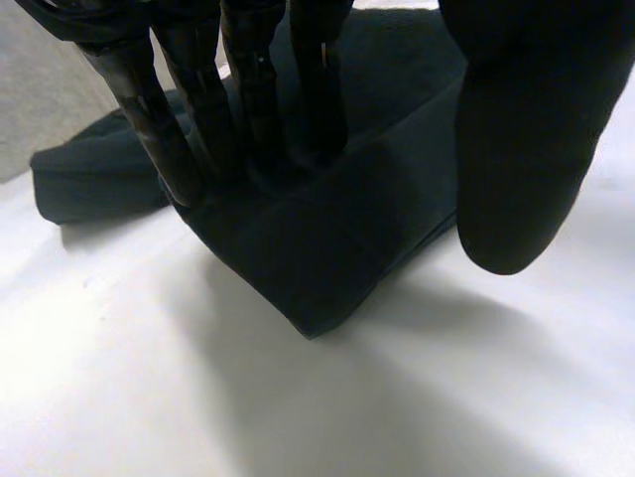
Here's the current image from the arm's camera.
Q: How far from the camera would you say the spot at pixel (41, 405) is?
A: Close to 16.8 cm.
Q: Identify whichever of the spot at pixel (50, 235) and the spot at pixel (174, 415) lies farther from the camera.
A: The spot at pixel (50, 235) sits farther back.
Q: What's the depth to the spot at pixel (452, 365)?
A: 13.4 cm from the camera.
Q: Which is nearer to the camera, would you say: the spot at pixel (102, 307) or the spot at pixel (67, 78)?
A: The spot at pixel (102, 307) sits closer.
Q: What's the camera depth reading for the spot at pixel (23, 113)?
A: Roughly 59.7 cm from the viewpoint.
